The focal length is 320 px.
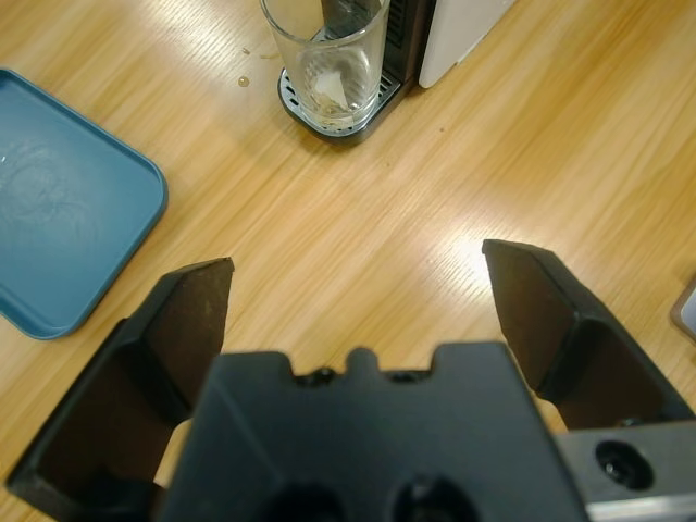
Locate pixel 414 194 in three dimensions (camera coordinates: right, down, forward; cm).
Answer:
(5.0, -7.4, 27.3)

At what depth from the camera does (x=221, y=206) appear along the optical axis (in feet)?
0.895

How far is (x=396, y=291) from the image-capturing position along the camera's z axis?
0.263 m

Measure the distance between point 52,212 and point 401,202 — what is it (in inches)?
11.74

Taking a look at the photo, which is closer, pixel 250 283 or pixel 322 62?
pixel 322 62

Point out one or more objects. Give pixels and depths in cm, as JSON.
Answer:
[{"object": "drip tray", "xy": [342, 133], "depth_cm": 25.3}]

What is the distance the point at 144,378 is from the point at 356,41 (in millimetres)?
187

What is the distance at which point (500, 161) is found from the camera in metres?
0.275

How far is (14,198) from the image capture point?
0.896 feet

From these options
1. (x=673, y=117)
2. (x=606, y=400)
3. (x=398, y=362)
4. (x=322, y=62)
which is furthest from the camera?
(x=673, y=117)

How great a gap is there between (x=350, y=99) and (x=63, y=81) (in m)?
0.282

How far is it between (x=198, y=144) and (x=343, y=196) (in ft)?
0.440

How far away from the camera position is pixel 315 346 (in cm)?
25.9

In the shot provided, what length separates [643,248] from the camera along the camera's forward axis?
10.42 inches

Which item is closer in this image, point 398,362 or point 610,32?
point 398,362

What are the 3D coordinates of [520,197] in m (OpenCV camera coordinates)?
(0.139, -0.071, 0.271)

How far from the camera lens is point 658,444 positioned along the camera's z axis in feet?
0.157

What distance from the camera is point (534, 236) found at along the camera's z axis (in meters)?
0.267
